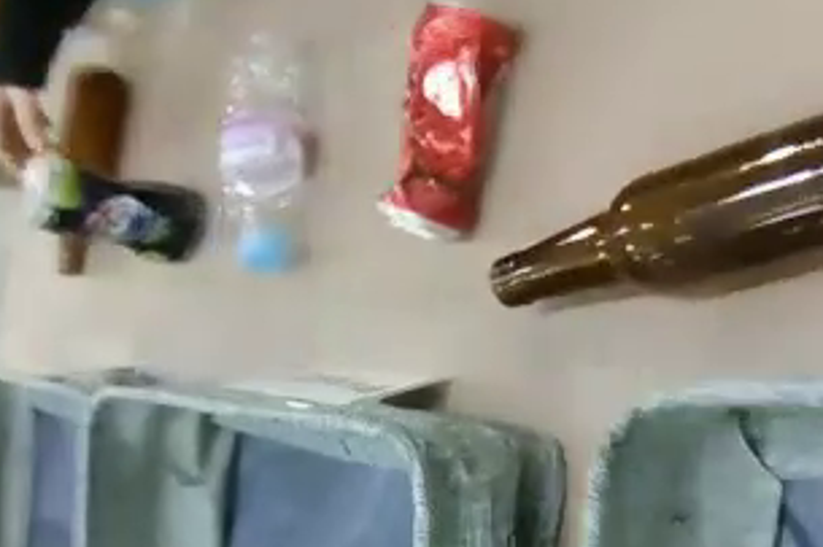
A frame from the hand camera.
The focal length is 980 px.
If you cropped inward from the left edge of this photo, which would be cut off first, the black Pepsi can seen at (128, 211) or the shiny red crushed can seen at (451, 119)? The black Pepsi can
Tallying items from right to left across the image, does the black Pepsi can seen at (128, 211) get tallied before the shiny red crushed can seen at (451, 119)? No
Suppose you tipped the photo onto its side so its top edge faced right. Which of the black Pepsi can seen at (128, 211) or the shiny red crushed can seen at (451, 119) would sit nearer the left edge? The black Pepsi can
